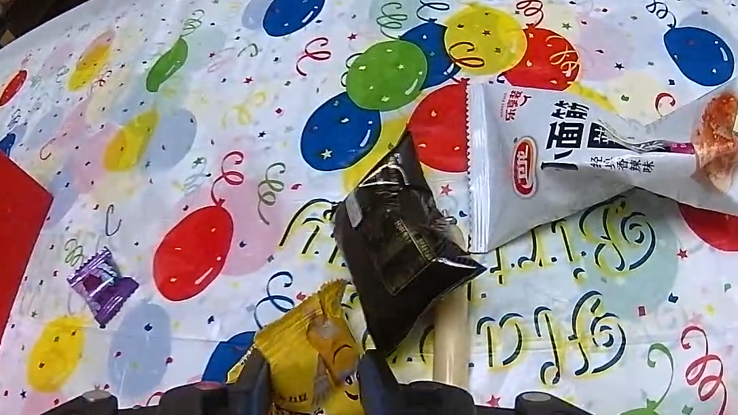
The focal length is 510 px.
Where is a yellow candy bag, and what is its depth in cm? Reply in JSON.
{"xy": [311, 350], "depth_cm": 13.3}
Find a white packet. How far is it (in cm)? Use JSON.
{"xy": [545, 153], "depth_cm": 15.8}
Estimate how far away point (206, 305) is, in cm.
21.8
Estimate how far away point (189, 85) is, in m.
0.303
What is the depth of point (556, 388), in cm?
15.2
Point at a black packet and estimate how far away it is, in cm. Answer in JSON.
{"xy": [394, 239], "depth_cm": 16.7}
